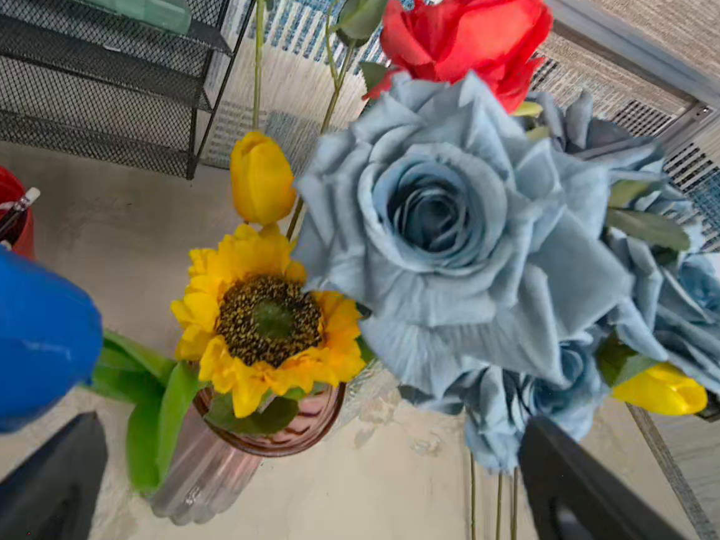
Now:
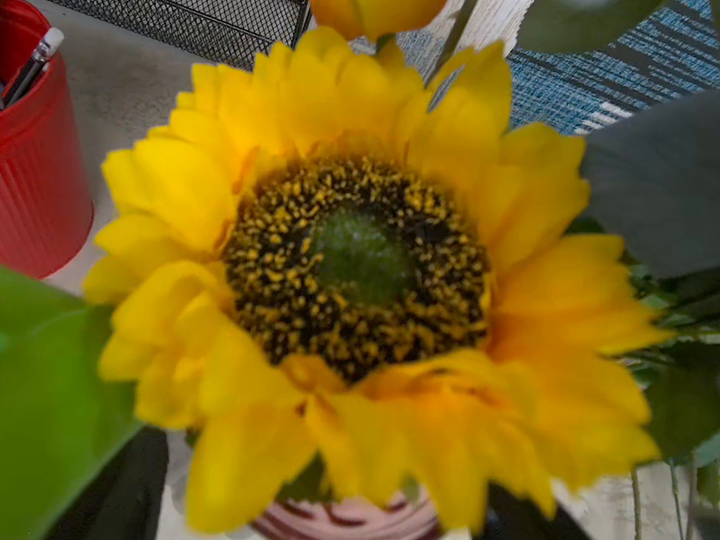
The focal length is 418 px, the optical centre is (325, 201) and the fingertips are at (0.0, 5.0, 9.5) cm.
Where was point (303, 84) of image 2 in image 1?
[240, 252]
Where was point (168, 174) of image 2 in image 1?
[198, 307]
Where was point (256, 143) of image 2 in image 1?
[222, 279]
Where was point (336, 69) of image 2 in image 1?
[253, 244]
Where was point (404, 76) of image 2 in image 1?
[280, 241]
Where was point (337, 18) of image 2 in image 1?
[248, 217]
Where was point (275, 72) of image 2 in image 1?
[227, 248]
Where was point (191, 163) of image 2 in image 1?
[204, 299]
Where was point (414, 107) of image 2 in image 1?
[286, 254]
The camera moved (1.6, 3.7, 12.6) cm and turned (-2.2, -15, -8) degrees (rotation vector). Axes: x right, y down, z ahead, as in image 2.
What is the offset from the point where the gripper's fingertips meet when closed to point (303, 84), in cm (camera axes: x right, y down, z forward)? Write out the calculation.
In image 1: (240, 252)
Lens distortion: small, but non-square pixels can throw off triangulation
Depth by eye ≈ 8.8 cm
Right of the camera ≈ -0.4 cm
Down from the camera ≈ -2.3 cm
Offset = (right, down, depth) − fingertips = (-0.4, -2.3, 8.8) − (0.0, 5.0, 9.5) = (-0.4, -7.3, -0.7) cm
Would the fingertips close on that exact spot? no
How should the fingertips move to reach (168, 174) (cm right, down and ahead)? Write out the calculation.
In image 1: (198, 307)
Lens distortion: small
Without the rotation = (198, 307) rotated by (2.2, 15, 8) degrees = (300, 275)
Disparity in x = 300 − 168 = 132 px
Pixels from centre = 300 − 325 = -25 px
Depth = (focal length × move right − pixels from centre × move ahead) / disparity = (418 × 1.6 − (-25) × 12.6) / 132 = (668.8 − (-315)) / 132 = 983.8 / 132 = 7.5 cm
Right of the camera = (x − centre x) × depth / focal length = (168 − 325) × 7.5 / 418 = -2.8 cm
Down from the camera = (y − centre y) × depth / focal length = (174 − 201) × 7.5 / 418 = -0.5 cm
Offset = (right, down, depth) − fingertips = (-2.8, -0.5, 7.5) − (0.0, 5.0, 9.5) = (-2.8, -5.5, -2.0) cm
Would the fingertips close on that exact spot? no
